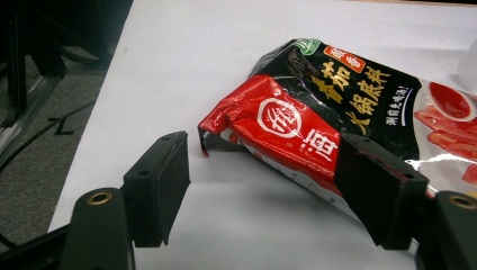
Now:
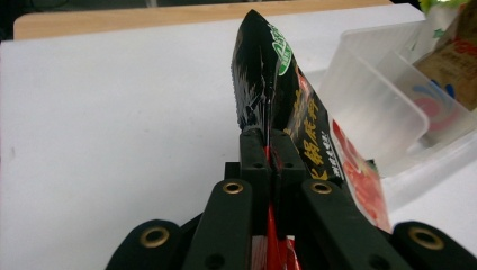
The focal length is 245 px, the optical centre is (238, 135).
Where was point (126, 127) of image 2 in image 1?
[229, 54]
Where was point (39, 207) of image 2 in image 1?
[135, 92]
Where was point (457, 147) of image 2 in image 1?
out of view
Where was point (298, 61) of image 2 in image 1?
[426, 39]
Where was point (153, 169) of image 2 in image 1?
hidden
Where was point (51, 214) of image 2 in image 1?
[143, 99]
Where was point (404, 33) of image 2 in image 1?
out of view
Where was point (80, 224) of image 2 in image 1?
[168, 114]
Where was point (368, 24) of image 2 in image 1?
out of view
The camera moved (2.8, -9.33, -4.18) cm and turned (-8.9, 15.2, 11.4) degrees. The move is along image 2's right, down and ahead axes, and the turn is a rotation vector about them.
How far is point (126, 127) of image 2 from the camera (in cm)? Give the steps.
Match in image 1: (229, 54)
Lens distortion: small
Without the rotation = (229, 54) rotated by (8.9, -15.2, -11.4) degrees = (136, 14)
Shift in y = 14 - 127 = -113 px
Pixels from centre = 14 - 135 = -121 px
Depth = (focal length * move down - pixels from centre * move ahead) / shift = (245 * (-9.33) - (-121) * (-4.18)) / (-113) = (-2285.85 - 505.78) / (-113) = -2791.63 / (-113) = 24.7 cm
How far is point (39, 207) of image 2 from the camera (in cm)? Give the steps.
Match in image 1: (135, 92)
Lens distortion: small
Without the rotation = (135, 92) rotated by (8.9, -15.2, -11.4) degrees = (28, 74)
Shift in y = 74 - 207 = -133 px
Pixels from centre = 74 - 135 = -61 px
Depth = (focal length * move down - pixels from centre * move ahead) / shift = (245 * (-9.33) - (-61) * (-4.18)) / (-133) = (-2285.85 - 254.98) / (-133) = -2540.83 / (-133) = 19.1 cm
